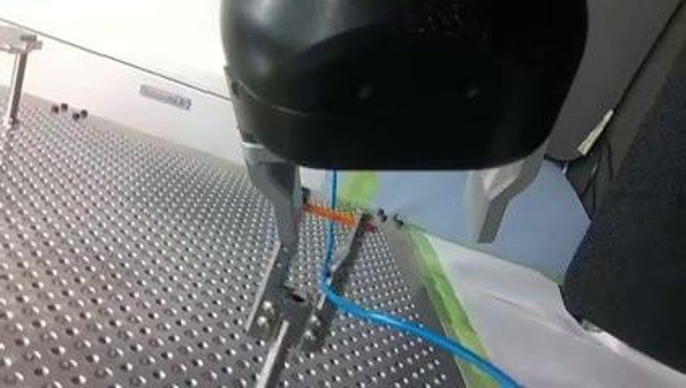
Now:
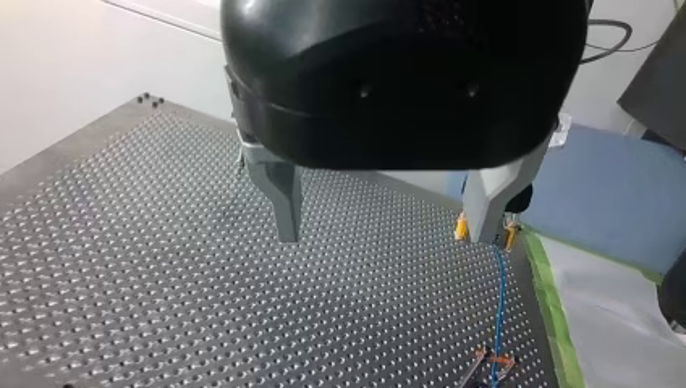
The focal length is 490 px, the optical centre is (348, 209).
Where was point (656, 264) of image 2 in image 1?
[553, 268]
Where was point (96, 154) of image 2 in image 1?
out of view
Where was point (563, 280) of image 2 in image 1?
[454, 270]
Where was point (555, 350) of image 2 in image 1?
[453, 336]
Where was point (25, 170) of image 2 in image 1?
out of view
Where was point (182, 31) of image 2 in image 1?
out of view
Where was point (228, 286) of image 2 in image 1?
out of view
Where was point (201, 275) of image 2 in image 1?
out of view
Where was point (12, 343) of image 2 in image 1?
out of view
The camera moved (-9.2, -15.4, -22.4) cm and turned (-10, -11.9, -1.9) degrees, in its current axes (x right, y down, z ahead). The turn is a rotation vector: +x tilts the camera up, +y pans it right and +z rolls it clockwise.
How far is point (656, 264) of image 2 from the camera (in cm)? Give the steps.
In image 1: (553, 268)
Lens distortion: small
With the camera's turn undone = (553, 268) rotated by (10, 11.9, 1.9) degrees = (683, 193)
Disparity in y = 193 - 264 = -71 px
Pixels from centre = 193 - 209 = -16 px
Depth = (focal length * move down - pixels from centre * move ahead) / disparity = (490 * (-15.4) - (-16) * (-22.4)) / (-71) = (-7546 - 358.4) / (-71) = -7904.4 / (-71) = 111.3 cm
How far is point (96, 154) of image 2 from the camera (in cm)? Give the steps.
In image 1: out of view, so can't triangulate
Depth ~ 76.0 cm
